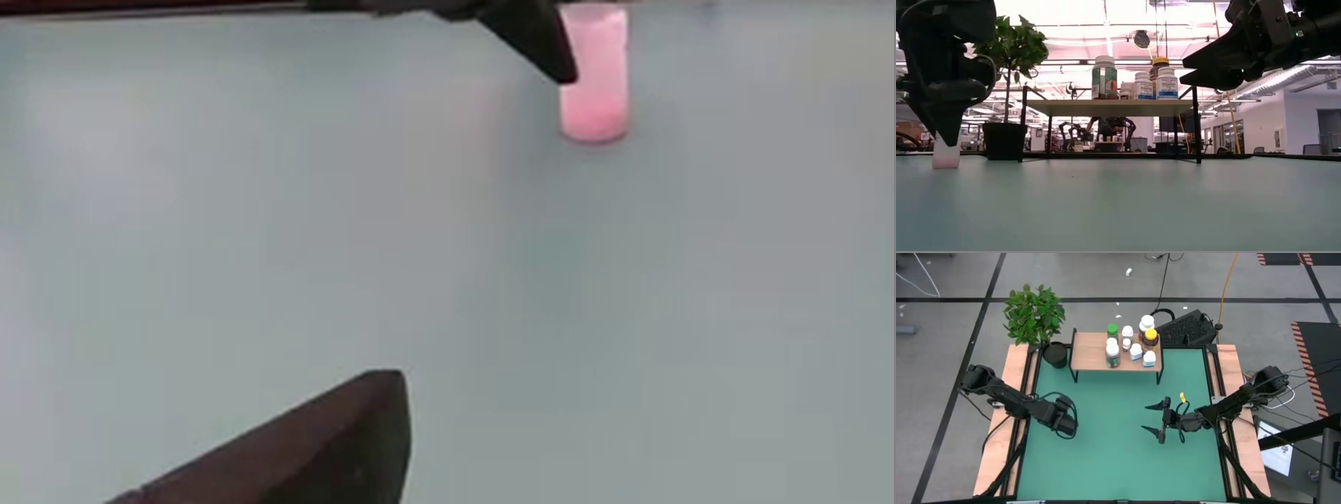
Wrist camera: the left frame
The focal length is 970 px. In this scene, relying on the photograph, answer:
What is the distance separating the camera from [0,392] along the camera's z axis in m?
0.35

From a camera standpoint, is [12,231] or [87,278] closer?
[87,278]

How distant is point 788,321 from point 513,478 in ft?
0.40

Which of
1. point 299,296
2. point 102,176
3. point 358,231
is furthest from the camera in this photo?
point 102,176

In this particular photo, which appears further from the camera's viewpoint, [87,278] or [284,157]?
[284,157]

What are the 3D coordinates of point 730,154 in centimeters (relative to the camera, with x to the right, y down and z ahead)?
(13.6, -4.7, 44.4)

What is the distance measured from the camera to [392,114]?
50.2cm

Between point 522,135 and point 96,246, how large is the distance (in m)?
0.19

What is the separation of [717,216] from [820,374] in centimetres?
10.7

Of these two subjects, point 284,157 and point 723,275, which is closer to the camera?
point 723,275

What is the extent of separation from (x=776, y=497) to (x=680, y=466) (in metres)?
0.03

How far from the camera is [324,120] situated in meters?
0.50

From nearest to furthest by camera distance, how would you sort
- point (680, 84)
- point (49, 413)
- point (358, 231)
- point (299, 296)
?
point (49, 413) < point (299, 296) < point (358, 231) < point (680, 84)

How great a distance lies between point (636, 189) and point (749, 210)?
0.05 meters

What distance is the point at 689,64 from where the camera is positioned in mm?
534

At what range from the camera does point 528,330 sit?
1.138 feet

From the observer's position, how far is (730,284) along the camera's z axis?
357 mm

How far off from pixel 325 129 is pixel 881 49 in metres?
0.32

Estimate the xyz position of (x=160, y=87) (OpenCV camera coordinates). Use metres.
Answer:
(-0.147, -0.087, 0.547)

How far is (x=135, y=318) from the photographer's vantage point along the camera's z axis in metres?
0.38

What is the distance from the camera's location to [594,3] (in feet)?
1.47

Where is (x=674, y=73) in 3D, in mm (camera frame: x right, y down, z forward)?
(127, -100, 524)

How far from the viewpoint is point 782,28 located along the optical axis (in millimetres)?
570
